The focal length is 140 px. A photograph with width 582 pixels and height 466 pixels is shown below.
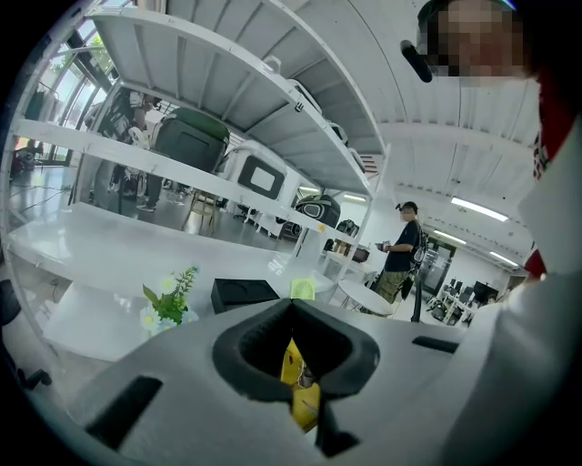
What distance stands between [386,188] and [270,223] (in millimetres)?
3217

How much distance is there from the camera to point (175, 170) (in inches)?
10.67

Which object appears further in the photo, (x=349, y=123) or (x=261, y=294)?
(x=349, y=123)

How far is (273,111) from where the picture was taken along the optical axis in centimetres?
52.0

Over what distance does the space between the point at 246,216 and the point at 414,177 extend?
15.294ft

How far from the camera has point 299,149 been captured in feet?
2.69

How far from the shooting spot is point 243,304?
1.206 feet

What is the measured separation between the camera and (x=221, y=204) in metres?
4.79

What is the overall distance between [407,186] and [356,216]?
2077 millimetres

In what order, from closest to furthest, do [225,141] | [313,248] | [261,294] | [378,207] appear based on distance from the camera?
[261,294] → [225,141] → [313,248] → [378,207]

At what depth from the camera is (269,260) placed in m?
1.06

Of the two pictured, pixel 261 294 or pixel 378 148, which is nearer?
pixel 261 294

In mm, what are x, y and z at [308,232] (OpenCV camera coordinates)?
(209, 15, 1541)

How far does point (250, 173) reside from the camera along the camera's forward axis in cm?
56.1

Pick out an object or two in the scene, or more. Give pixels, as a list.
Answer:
- small potted plant [167,304]
- yellow container [300,400]

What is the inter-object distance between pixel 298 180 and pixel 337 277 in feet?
9.64

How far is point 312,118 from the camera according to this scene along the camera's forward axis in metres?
0.46

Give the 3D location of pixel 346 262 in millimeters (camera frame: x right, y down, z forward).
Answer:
(486, 274, 1132)
